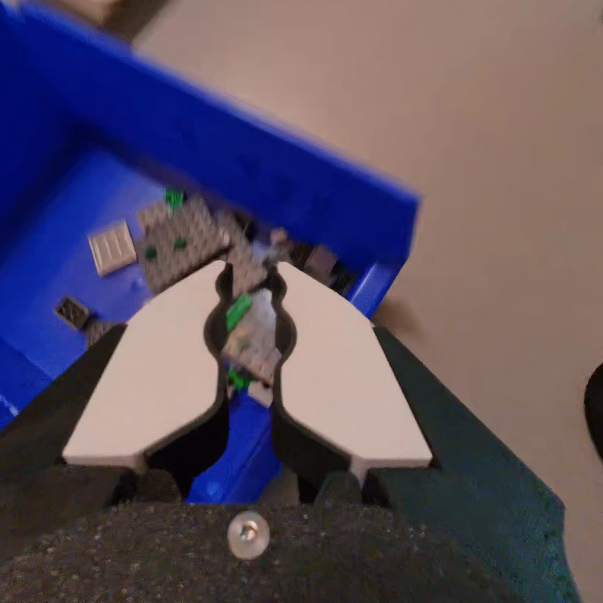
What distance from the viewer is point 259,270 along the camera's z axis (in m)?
0.23

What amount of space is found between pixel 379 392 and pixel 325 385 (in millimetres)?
11

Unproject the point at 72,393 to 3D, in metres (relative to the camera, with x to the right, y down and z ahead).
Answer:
(-0.048, 0.019, 0.068)

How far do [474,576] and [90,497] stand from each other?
0.06 meters

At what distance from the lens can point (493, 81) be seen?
0.914 feet

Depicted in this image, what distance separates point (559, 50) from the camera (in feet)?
0.93

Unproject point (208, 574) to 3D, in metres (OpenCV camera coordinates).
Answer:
(-0.013, 0.035, 0.045)

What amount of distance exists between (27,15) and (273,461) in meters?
0.29

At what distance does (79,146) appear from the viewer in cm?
26.8

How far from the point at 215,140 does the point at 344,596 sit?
0.20 meters

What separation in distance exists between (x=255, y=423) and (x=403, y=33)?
316 mm

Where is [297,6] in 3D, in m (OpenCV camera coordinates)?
(-0.007, -0.247, 0.291)

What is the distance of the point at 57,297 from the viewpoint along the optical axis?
0.25 m

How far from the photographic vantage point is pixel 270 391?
22.6 cm

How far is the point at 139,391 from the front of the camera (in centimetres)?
7.1

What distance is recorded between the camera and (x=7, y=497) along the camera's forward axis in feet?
0.17

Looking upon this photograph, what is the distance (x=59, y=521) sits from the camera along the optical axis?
50mm
